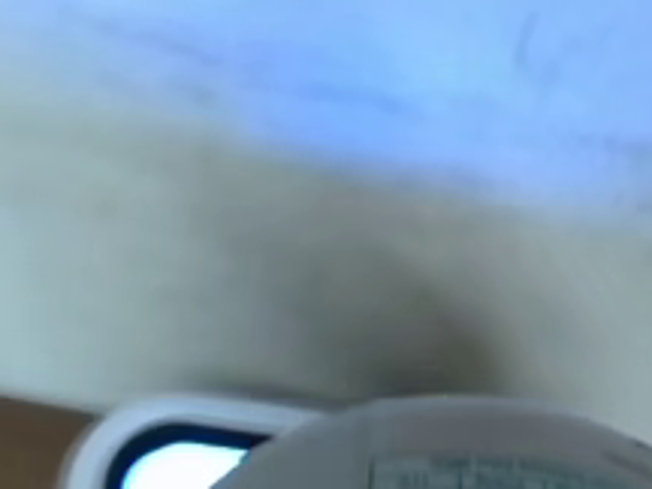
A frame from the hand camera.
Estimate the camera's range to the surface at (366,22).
20.6 centimetres
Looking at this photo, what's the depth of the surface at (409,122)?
22.1 centimetres
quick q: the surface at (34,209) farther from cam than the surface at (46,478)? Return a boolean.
false
